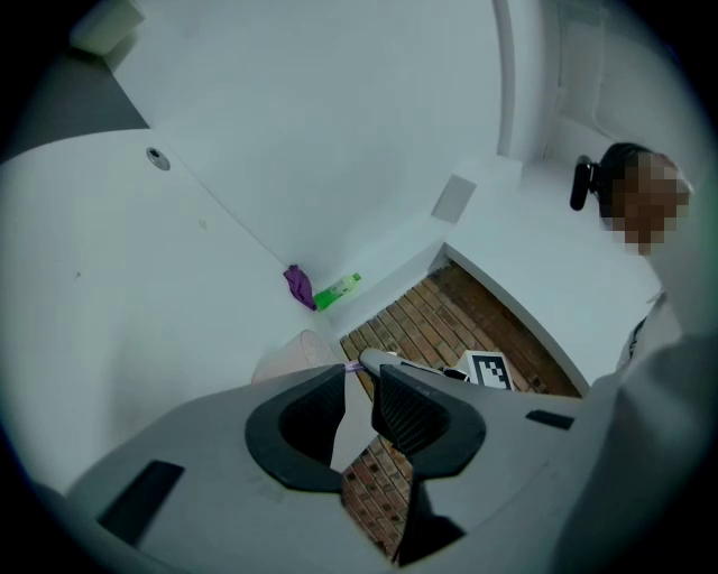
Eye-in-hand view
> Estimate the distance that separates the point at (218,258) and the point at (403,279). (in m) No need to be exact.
0.67 m
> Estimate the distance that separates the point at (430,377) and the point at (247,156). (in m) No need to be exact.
0.50 m
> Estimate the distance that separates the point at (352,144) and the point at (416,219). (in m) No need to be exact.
0.45 m
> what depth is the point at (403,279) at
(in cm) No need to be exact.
74 cm
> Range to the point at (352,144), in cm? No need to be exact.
39 cm
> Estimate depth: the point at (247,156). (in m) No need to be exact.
0.29 m
